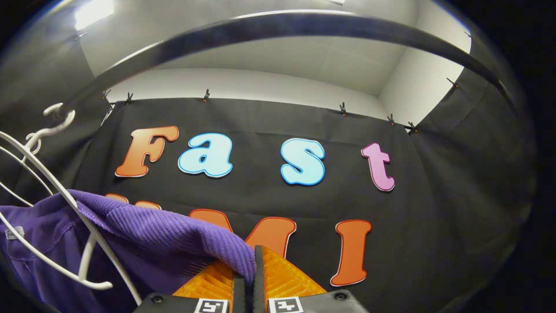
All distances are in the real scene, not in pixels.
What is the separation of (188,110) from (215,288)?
0.93 metres

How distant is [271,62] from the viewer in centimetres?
181.5

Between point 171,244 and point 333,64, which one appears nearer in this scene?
point 171,244

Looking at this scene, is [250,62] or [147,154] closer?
[147,154]

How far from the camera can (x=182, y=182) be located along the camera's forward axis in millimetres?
608

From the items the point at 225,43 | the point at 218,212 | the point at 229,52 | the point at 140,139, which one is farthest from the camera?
the point at 229,52

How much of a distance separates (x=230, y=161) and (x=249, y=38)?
64.7 centimetres

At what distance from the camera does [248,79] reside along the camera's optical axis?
1.78 metres

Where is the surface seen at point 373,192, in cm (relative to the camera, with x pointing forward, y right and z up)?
(74.6, 43.7, -17.4)

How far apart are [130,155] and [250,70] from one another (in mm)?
1712

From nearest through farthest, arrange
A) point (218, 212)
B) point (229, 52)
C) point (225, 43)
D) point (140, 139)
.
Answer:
point (225, 43)
point (218, 212)
point (140, 139)
point (229, 52)

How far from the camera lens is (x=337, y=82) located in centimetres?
210.3

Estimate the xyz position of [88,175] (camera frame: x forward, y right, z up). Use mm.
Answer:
(461, -775, -79)

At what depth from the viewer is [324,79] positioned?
6.756ft

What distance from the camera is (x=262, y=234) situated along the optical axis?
54.4cm

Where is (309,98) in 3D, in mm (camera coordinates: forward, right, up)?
(1779, 336, 655)

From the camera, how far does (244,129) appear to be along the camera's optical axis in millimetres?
821

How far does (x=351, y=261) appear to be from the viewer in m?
0.53

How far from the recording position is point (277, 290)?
7.3 centimetres

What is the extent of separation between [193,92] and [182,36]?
5.547ft

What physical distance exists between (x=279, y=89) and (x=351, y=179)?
53.33 inches

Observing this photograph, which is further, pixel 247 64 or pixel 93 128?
pixel 247 64

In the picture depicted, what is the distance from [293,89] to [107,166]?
1.75 meters
